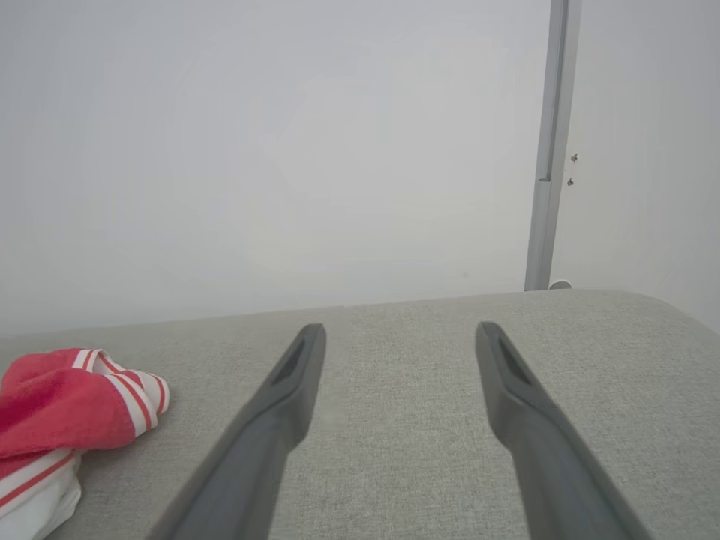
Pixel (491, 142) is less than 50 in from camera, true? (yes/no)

yes

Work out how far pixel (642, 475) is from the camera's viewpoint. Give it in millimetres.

207 mm or so.

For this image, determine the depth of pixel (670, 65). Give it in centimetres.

50.5 cm from the camera.

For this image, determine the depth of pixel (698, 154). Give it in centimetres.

It's roughly 55.4 cm from the lens.

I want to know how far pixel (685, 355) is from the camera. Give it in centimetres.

Its depth is about 30.1 cm.

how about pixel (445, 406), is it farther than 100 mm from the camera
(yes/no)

yes

